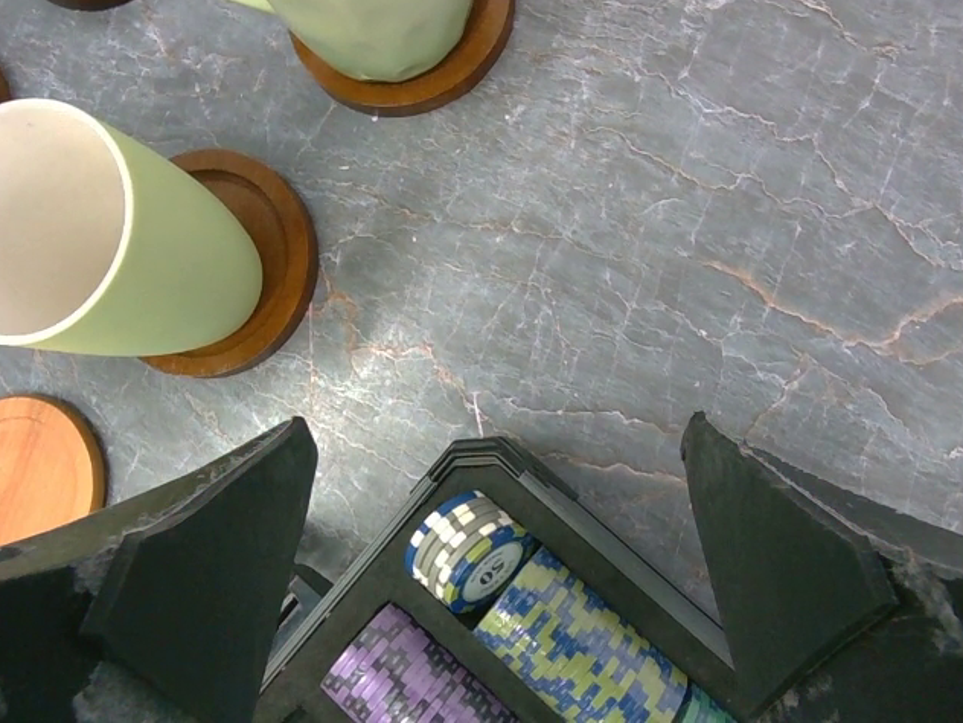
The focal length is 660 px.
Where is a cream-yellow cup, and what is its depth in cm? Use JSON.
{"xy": [83, 257], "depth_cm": 27.4}
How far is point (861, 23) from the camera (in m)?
0.284
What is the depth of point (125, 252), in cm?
20.4
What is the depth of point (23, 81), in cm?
34.8
